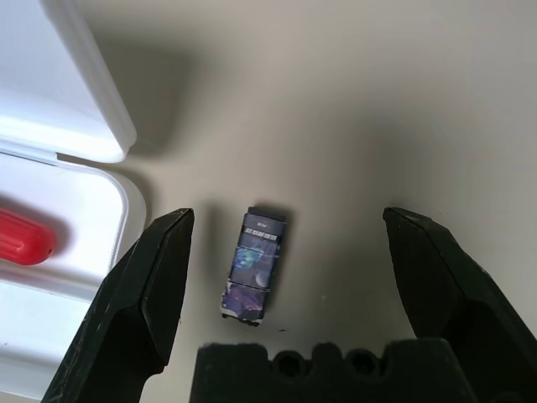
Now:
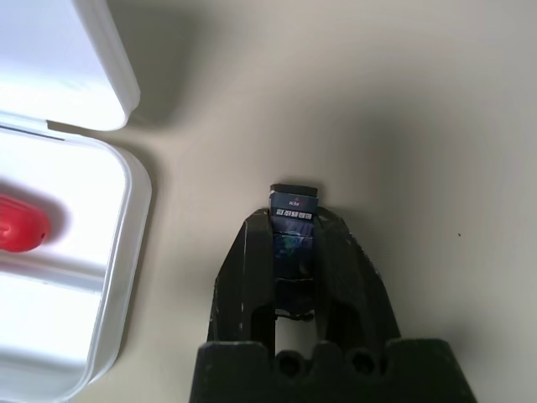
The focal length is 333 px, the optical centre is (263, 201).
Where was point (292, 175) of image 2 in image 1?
[273, 199]
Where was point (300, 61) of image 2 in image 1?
[282, 97]
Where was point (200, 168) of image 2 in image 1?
[190, 192]
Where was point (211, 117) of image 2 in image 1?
[202, 147]
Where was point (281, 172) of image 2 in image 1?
[263, 197]
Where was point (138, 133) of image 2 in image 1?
[136, 160]
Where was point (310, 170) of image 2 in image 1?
[289, 196]
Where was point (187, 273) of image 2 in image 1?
hidden
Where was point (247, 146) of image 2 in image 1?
[232, 173]
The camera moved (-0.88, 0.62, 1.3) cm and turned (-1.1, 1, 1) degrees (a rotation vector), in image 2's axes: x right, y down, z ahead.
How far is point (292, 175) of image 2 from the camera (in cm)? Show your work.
Match in image 1: (273, 199)
Lens distortion: small
With the camera's turn undone = (273, 199) rotated by (1.1, -1, -1) degrees = (267, 192)
Parallax in x = 267 − 292 = -25 px
Pixels from centre = 267 − 263 = 4 px
Depth = (focal length × move right − pixels from centre × move ahead) ÷ parallax = (333 × (-0.88) − 4 × 1.3) ÷ (-25) = (-293.04 − 5.2) ÷ (-25) = -298.24 ÷ (-25) = 11.9 cm
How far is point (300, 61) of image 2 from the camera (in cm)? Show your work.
Match in image 1: (282, 97)
Lens distortion: small
With the camera's turn undone = (282, 97) rotated by (1.1, -1, -1) degrees = (274, 90)
Parallax in y = 90 − 61 = 29 px
Pixels from centre = 90 − 201 = -111 px
Depth = (focal length × move down − pixels from centre × move ahead) ÷ parallax = (333 × 0.62 − (-111) × 1.3) ÷ 29 = (206.46 − (-144.3)) ÷ 29 = 350.76 ÷ 29 = 12.1 cm
